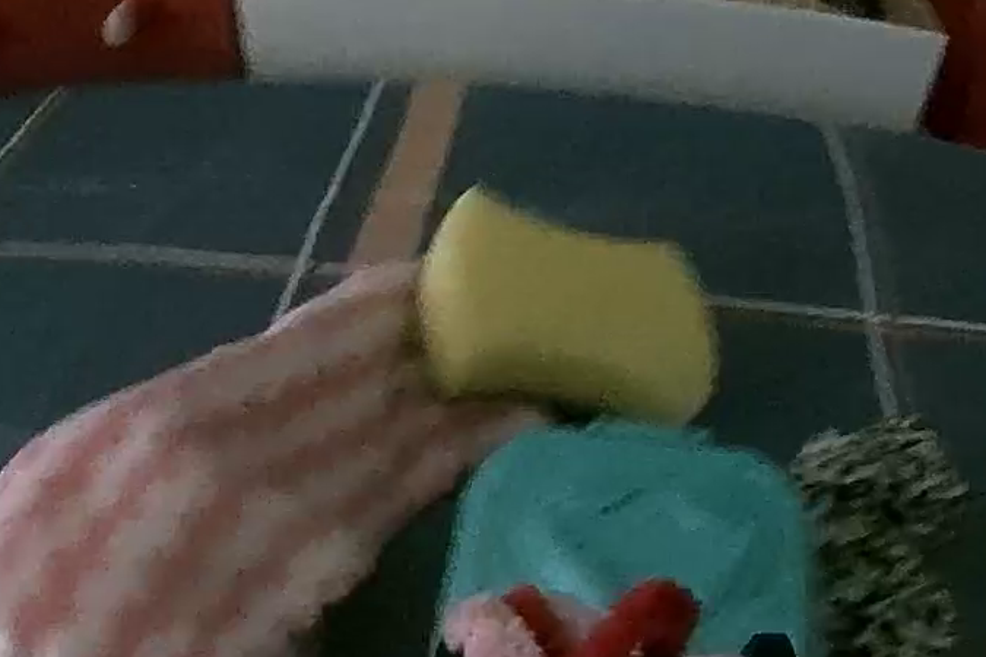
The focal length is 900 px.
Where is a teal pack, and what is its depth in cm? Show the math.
Pixel: (596, 511)
Opposite edges: (462, 499), (810, 569)
Span in pixels = √((810 - 462)² + (569 - 499)²) = 355 px
Physical span ≈ 7.9 cm
Distance = focal length × physical span / span in pixels = 900 × 7.9 / 355 = 20.0 cm
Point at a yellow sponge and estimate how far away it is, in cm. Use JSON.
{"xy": [532, 307], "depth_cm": 27.0}
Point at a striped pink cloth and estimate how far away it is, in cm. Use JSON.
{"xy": [151, 551], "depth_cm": 16.1}
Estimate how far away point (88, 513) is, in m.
0.160
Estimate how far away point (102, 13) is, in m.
0.434
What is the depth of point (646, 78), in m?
0.465
